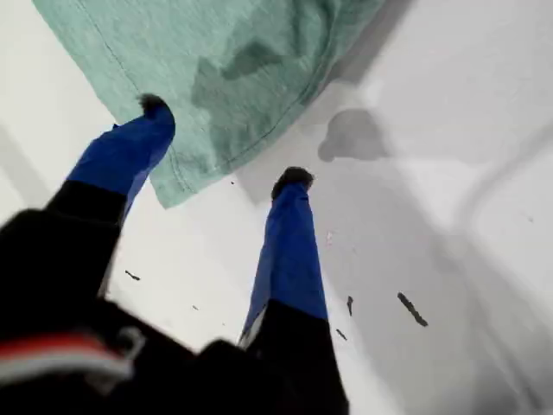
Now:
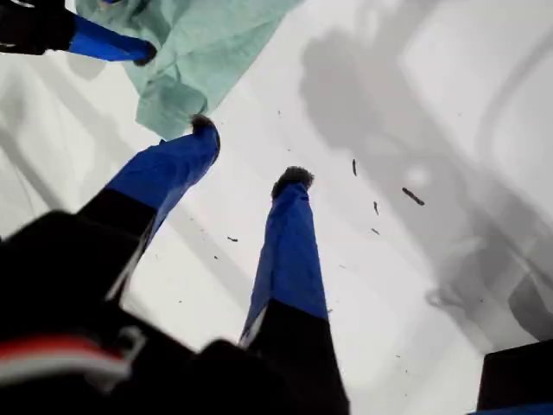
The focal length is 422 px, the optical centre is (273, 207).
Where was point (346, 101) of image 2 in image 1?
[293, 156]
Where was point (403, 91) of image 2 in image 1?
[382, 168]
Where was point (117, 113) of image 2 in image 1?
out of view
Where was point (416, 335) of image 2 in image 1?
out of view
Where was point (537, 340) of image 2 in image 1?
out of view
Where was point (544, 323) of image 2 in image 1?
out of view
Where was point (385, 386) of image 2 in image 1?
out of view
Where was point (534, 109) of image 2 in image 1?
out of view
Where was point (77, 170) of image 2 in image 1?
out of view
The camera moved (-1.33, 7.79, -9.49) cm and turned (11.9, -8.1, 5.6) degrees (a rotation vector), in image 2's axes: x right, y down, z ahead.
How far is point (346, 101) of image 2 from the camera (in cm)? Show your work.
Same point in image 1: (293, 156)
Lens distortion: small
Without the rotation = (293, 156) rotated by (-11.9, 8.1, -5.6) degrees = (353, 239)
Parallax in y = 239 − 101 = 138 px
Pixels from centre = 239 − 207 = 32 px
Depth = (focal length × move down − pixels from centre × move ahead) ÷ parallax = (422 × 7.79 − 32 × (-9.49)) ÷ 138 = (3287.38 − (-303.68)) ÷ 138 = 3591.06 ÷ 138 = 26.0 cm
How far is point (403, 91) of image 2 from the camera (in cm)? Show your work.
Same point in image 1: (382, 168)
Lens distortion: small
Without the rotation = (382, 168) rotated by (-11.9, 8.1, -5.6) degrees = (448, 242)
Parallax in y = 242 − 91 = 151 px
Pixels from centre = 242 − 207 = 35 px
Depth = (focal length × move down − pixels from centre × move ahead) ÷ parallax = (422 × 7.79 − 35 × (-9.49)) ÷ 151 = (3287.38 − (-332.15)) ÷ 151 = 3619.53 ÷ 151 = 24.0 cm
